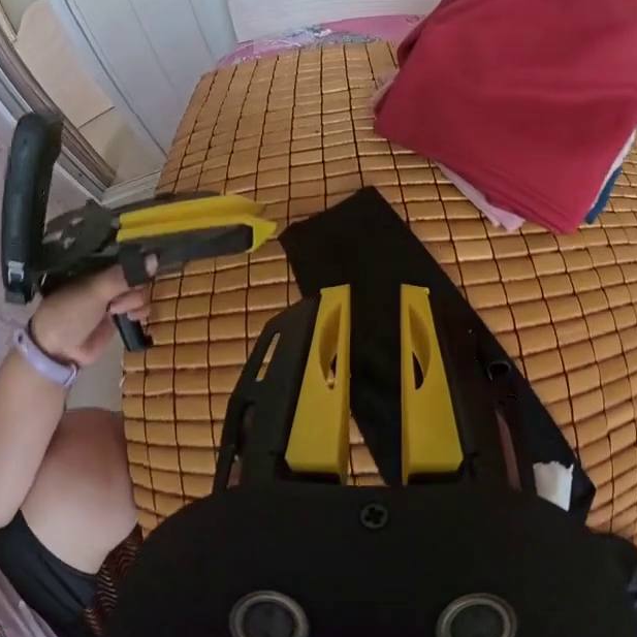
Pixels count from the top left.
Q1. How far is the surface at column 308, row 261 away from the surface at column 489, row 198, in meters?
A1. approx. 0.194 meters

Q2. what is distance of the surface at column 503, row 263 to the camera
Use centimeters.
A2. approx. 23.7 centimeters

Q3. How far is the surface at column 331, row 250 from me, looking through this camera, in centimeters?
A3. approx. 27.2 centimeters

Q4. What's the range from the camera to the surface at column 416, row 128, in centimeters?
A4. approx. 24.6 centimeters

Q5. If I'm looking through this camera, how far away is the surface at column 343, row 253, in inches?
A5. approx. 10.6 inches

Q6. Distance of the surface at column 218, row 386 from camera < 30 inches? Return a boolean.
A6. true

